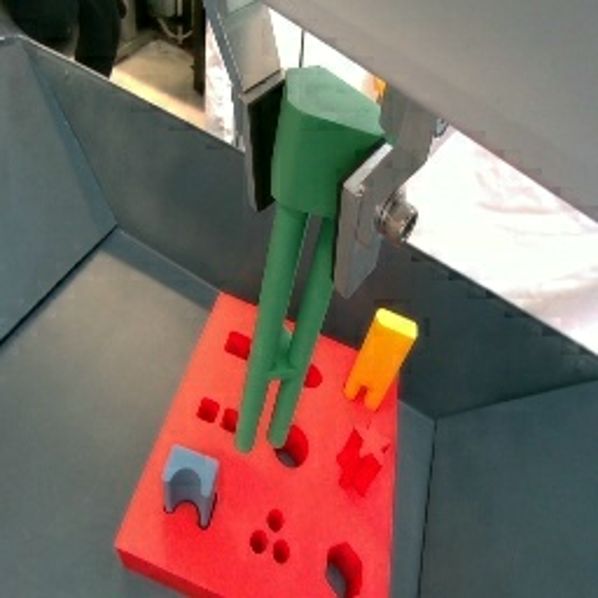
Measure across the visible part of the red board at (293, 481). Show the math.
Physical size ≈ 22.7 cm
Edge pixels: (165, 426), (390, 523)
Size in pixels = √((390 - 165)² + (523 - 426)²) = 245 px
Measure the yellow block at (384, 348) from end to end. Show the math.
Physical size ≈ 7.8 cm
Edge pixels: (365, 388), (400, 317)
Size in pixels = √((400 - 365)² + (388 - 317)²) = 79 px
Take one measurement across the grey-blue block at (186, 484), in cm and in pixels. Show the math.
Physical size ≈ 4.0 cm
Edge pixels: (164, 476), (214, 495)
Size in pixels = √((214 - 164)² + (495 - 476)²) = 53 px
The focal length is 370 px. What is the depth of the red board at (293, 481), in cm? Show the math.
Depth = focal length · physical size / size in pixels = 370 · 22.7 / 245 = 34.3 cm
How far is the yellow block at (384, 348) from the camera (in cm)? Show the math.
Depth = focal length · physical size / size in pixels = 370 · 7.8 / 79 = 36.5 cm
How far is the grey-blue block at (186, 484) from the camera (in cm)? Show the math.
Depth = focal length · physical size / size in pixels = 370 · 4.0 / 53 = 27.9 cm
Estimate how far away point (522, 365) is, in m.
0.411
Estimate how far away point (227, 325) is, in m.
0.425
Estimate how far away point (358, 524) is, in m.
0.340
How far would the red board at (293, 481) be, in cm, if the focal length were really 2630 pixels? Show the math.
Depth = focal length · physical size / size in pixels = 2630 · 22.7 / 245 = 243.7 cm
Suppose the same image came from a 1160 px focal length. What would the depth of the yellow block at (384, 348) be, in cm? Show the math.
Depth = focal length · physical size / size in pixels = 1160 · 7.8 / 79 = 114.5 cm
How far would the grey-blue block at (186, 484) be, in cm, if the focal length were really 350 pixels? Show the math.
Depth = focal length · physical size / size in pixels = 350 · 4.0 / 53 = 26.4 cm
